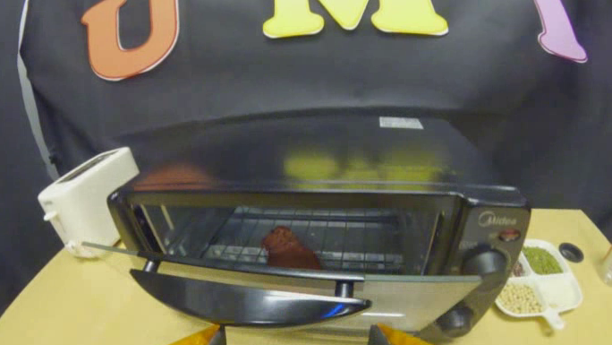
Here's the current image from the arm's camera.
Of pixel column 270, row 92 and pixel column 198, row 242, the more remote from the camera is pixel column 270, row 92.
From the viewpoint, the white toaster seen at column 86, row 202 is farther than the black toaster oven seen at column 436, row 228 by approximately 211 millimeters.
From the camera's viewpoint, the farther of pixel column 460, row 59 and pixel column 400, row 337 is pixel column 460, row 59.
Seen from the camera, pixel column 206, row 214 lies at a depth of 346 millimeters.
